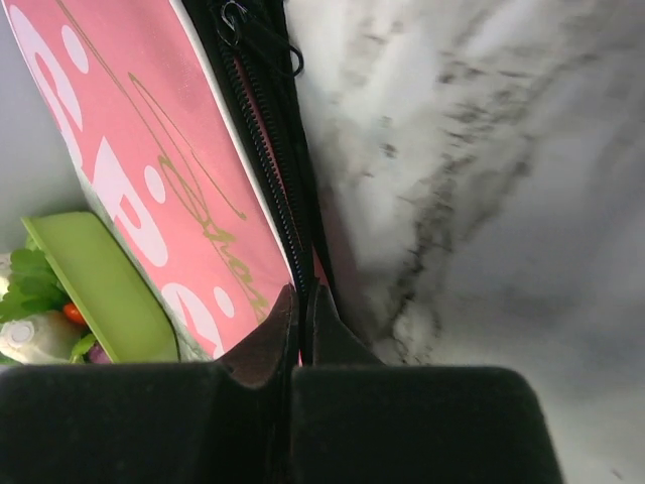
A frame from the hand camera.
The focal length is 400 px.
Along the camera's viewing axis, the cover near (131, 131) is 18.8 centimetres out.
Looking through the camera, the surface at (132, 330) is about 46.9 centimetres away.
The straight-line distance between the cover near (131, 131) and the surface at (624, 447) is 21.7 centimetres.
